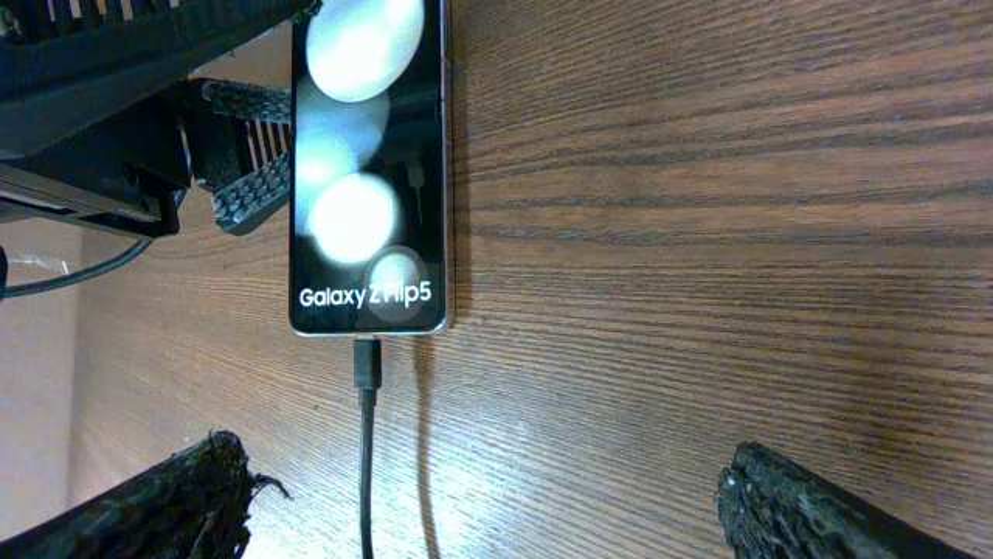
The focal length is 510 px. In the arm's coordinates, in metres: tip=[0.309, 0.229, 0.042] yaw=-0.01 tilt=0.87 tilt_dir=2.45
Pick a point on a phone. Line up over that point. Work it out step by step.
Phone: at (370, 165)
Going straight down, the gripper lands at: (625, 421)
Gap right in the picture ≈ -0.091 m
Gap up in the picture ≈ 0.083 m
Picture right, in the arm's axes = (cos(yaw), sin(yaw)) = (cos(-0.01), sin(-0.01)) = (1.000, -0.010)
Picture up, in the arm's axes = (-sin(yaw), cos(yaw)) = (0.010, 1.000)
Move = gap right * picture right + gap up * picture up = -0.091 * (1.000, -0.010) + 0.083 * (0.010, 1.000) = (-0.090, 0.084) m
Target = tip + move = (0.309, 0.229) + (-0.090, 0.084) = (0.219, 0.313) m
Length of the move = sqrt((-0.090)^2 + 0.084^2) = 0.123 m
Lined up already (within 0.02 m)? 0.123 >= 0.02, so no
